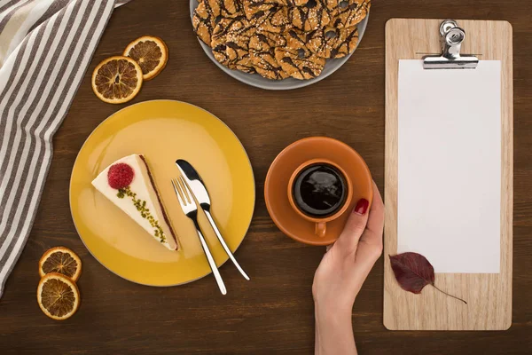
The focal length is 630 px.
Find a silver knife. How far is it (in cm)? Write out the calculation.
Pixel: (205, 204)
Edges: (181, 159), (248, 280)
Size in pixels = sqrt((248 - 181)^2 + (280 - 159)^2) = 138 px
Real size ≈ 18.6 cm
Depth = focal length * real size / size in pixels = 630 * 18.6 / 138 = 84.9 cm
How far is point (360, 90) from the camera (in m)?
0.856
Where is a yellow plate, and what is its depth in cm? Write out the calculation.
Pixel: (160, 153)
Edges: (113, 271), (208, 113)
Size in pixels = sqrt((208 - 113)^2 + (271 - 113)^2) = 184 px
Real size ≈ 24.7 cm
Depth = focal length * real size / size in pixels = 630 * 24.7 / 184 = 84.6 cm
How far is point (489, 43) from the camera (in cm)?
85.0
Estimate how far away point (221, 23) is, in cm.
81.4
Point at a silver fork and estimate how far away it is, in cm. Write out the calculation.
Pixel: (193, 216)
Edges: (176, 178), (224, 294)
Size in pixels = sqrt((224 - 176)^2 + (294 - 178)^2) = 126 px
Real size ≈ 16.8 cm
Depth = focal length * real size / size in pixels = 630 * 16.8 / 126 = 84.0 cm
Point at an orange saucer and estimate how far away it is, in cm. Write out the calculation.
Pixel: (292, 164)
Edges: (277, 225), (350, 147)
Size in pixels = sqrt((350 - 277)^2 + (225 - 147)^2) = 107 px
Real size ≈ 13.6 cm
Depth = focal length * real size / size in pixels = 630 * 13.6 / 107 = 80.1 cm
